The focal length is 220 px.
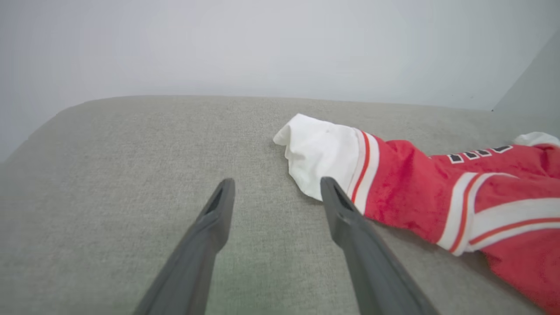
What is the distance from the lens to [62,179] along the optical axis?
0.693 feet

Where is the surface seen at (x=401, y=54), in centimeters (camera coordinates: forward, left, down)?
(46.5, -26.8, -21.2)

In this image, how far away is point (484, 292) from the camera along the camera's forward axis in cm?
15.7

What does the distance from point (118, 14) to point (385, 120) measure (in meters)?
0.463

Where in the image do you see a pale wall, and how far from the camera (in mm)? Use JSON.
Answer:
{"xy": [262, 43], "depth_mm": 412}

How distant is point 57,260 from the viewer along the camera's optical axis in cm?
15.7

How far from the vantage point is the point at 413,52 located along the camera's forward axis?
46.6 cm

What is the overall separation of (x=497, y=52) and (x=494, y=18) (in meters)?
0.099

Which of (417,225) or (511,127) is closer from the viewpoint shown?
(417,225)

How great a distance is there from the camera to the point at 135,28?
369mm

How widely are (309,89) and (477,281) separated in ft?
1.366

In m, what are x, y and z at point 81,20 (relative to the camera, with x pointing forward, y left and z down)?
(0.347, 0.333, -0.221)

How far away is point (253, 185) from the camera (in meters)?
0.213

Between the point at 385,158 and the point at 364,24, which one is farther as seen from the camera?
the point at 364,24

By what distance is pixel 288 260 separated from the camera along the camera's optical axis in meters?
0.166

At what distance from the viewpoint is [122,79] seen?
42.4 centimetres

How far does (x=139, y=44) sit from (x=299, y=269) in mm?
451

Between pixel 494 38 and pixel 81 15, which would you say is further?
pixel 494 38
